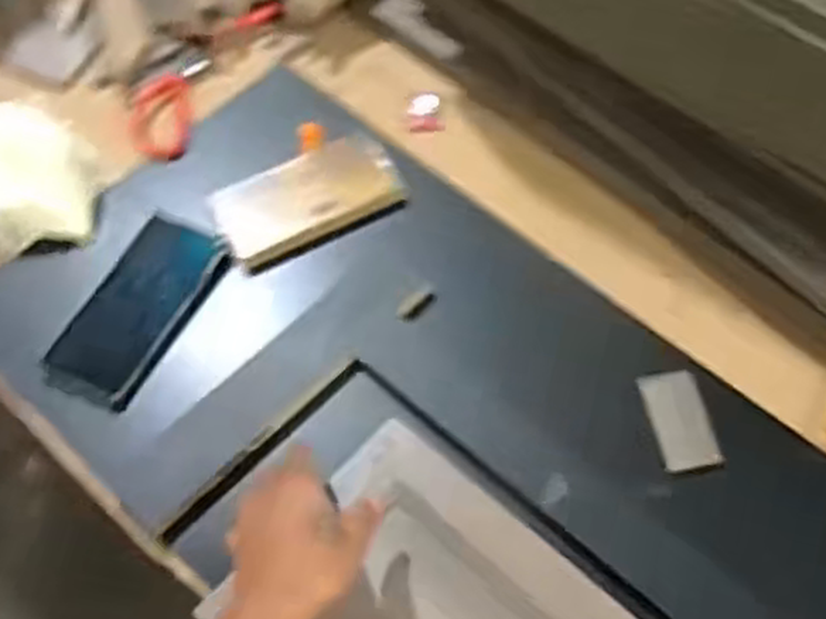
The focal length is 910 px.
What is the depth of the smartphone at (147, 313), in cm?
72.5
